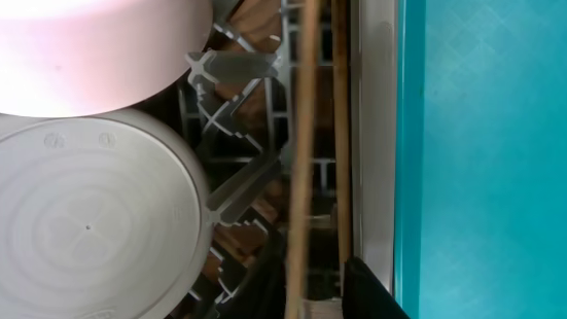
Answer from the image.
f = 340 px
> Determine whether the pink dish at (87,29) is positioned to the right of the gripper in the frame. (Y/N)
N
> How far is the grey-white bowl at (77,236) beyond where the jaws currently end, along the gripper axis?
0.9 inches
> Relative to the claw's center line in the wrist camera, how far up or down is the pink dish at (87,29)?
2.4 inches up
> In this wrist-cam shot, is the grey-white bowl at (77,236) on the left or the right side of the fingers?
Left
